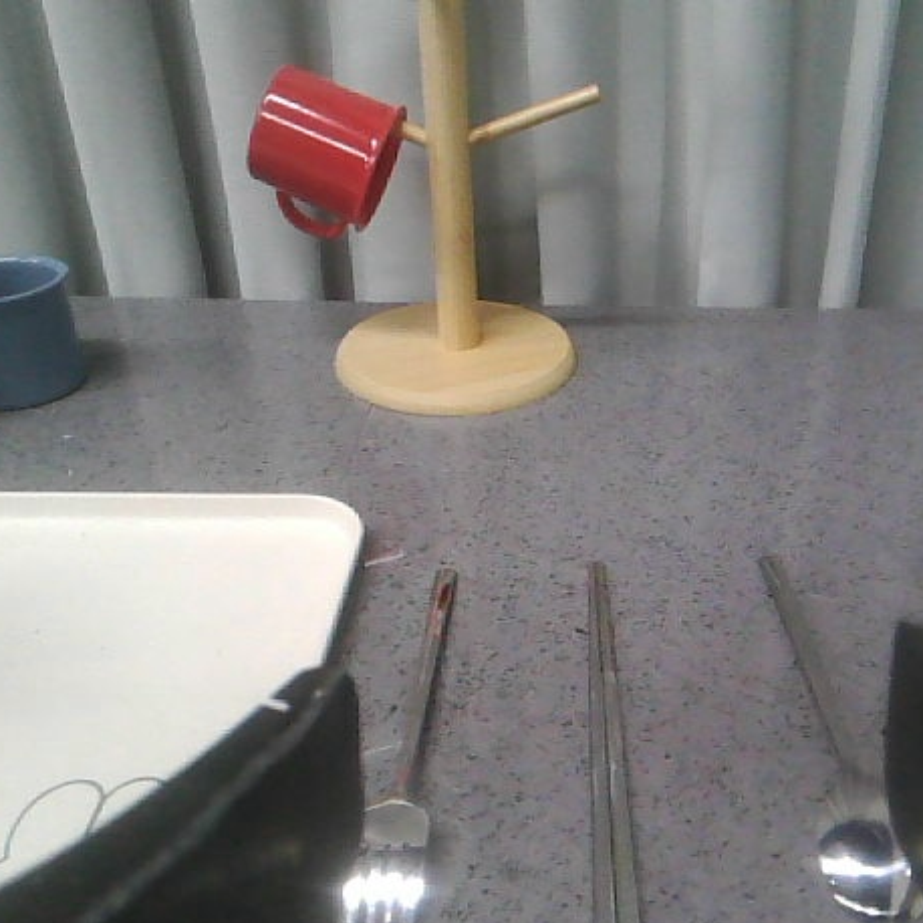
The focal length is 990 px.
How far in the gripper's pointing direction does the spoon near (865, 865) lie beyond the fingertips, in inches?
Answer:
Around 6.3 inches to go.
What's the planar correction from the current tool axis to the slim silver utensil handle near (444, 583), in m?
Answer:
Shift 0.078 metres to the left and 0.133 metres down.
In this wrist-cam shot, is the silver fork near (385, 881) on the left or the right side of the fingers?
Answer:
It's left for the silver fork near (385, 881).
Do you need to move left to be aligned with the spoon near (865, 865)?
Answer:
no
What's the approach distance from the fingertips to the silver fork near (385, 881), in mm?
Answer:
I'd say 147 millimetres.
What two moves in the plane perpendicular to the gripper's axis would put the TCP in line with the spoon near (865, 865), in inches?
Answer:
To center the spoon near (865, 865) on the tool axis, the gripper moves 3.1 inches to the right and 6.5 inches down.
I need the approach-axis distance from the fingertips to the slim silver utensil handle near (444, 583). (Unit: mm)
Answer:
Still 291 millimetres.
